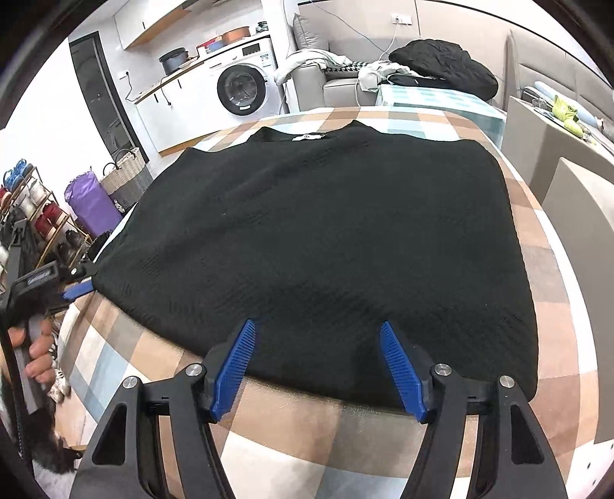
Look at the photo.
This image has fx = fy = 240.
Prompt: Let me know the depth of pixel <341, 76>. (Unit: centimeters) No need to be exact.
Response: ~128 centimeters.

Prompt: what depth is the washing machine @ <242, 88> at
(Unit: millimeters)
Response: ~1527 millimeters.

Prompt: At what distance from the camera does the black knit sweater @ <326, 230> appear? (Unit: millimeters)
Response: ~196 millimeters.

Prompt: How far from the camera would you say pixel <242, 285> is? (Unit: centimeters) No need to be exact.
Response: ~18 centimeters.

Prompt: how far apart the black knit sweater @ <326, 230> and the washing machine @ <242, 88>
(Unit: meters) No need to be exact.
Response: ~2.09 meters.

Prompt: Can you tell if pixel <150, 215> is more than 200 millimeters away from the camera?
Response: Yes.

